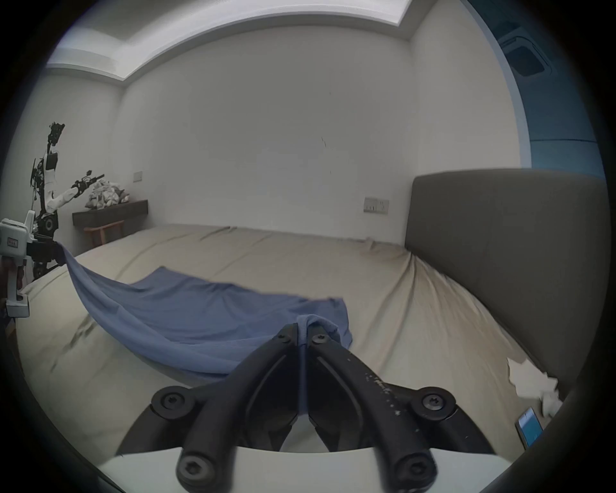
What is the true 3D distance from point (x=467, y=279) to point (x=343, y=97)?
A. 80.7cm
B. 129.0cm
B.

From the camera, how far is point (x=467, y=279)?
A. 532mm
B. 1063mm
A.

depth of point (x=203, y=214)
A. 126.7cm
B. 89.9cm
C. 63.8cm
A.

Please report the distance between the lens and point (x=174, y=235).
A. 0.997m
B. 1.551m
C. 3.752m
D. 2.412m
A.

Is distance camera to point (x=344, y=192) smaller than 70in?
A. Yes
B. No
A.

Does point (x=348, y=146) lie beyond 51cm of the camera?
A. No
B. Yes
B.

